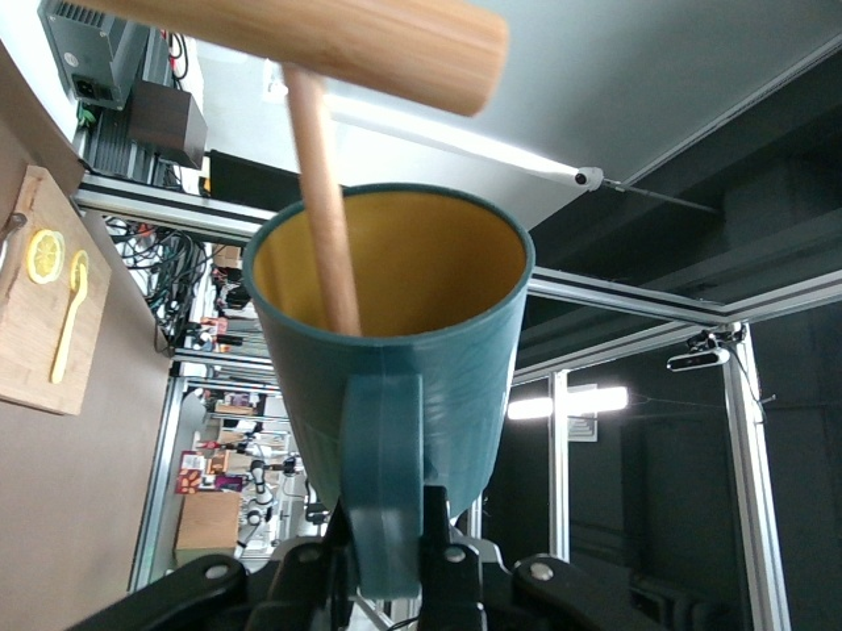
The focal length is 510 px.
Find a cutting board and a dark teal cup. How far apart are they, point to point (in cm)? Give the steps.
Cutting board: pixel (33, 309), depth ~ 56.0 cm
Dark teal cup: pixel (396, 408), depth ~ 10.9 cm
Offset in the image plane ~ 42.9 cm
Depth offset = 56.0 - 10.9 = 45.1 cm
Total distance = sqrt(offset in the image plane**2 + depth offset**2) = sqrt(42.9**2 + 45.1**2) = 62.2 cm
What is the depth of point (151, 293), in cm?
125.4
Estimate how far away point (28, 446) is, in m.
0.634
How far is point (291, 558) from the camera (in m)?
0.116
